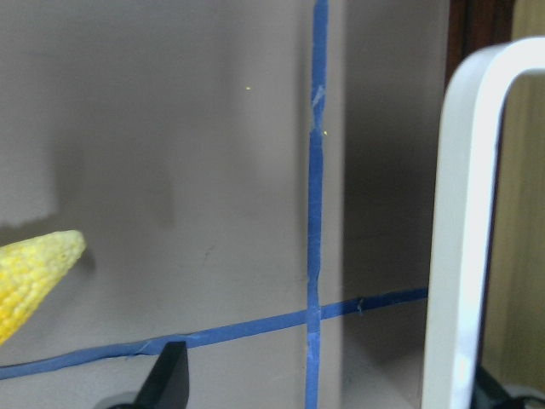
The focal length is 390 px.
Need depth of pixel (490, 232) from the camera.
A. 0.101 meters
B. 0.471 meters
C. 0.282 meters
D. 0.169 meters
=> D
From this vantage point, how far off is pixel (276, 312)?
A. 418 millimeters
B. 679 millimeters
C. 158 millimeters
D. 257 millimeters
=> D
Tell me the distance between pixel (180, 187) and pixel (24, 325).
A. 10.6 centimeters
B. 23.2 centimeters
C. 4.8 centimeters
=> A
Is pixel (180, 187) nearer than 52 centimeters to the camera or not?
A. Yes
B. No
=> A
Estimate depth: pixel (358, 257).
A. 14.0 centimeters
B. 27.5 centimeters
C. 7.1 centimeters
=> B
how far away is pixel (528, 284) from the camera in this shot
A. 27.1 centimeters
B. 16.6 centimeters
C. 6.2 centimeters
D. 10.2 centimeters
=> B
